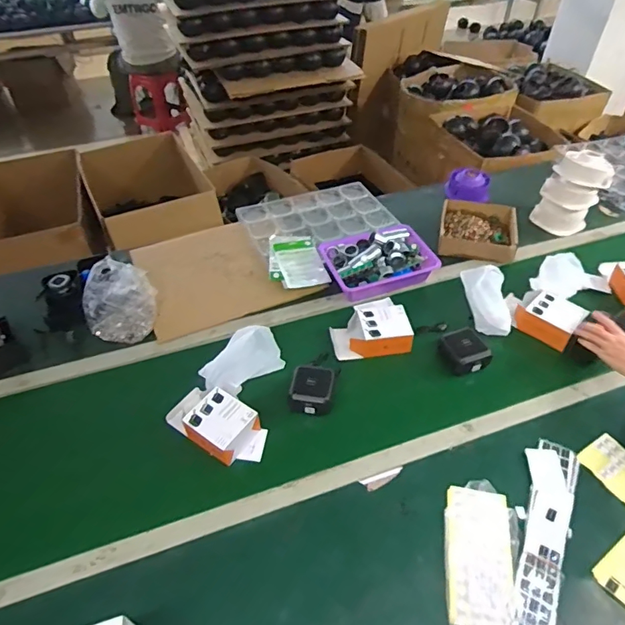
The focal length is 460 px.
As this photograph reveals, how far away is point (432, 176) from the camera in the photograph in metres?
2.270

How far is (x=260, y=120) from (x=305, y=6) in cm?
61.7

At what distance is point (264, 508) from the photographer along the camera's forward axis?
2.729ft

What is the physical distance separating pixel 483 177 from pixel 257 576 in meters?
1.356

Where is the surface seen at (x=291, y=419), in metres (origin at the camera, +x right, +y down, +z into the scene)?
(-0.044, 0.225, 0.980)

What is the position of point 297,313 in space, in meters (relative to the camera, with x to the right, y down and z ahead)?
(-0.040, 0.003, 1.221)

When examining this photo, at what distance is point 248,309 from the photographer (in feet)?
3.985

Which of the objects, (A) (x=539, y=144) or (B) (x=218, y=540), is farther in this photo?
(A) (x=539, y=144)

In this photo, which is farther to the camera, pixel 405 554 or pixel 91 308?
pixel 91 308

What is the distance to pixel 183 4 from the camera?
2.352 m

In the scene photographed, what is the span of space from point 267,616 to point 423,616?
0.242 m

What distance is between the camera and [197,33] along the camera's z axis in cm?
242.0

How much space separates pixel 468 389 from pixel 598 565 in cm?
37.9

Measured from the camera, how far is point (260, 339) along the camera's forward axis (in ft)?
3.458

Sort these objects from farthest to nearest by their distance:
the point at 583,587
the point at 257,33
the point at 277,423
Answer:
the point at 257,33, the point at 277,423, the point at 583,587

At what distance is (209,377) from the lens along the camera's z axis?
1.023 meters

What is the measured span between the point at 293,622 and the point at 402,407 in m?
0.459

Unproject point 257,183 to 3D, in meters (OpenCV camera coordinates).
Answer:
(-0.286, -0.676, 2.438)

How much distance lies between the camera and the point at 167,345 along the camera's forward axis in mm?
1131

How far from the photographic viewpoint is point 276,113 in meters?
2.730

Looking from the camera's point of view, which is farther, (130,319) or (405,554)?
(130,319)

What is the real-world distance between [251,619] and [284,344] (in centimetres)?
55.3

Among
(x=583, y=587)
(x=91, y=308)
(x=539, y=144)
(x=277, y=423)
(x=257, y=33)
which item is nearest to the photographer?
(x=583, y=587)
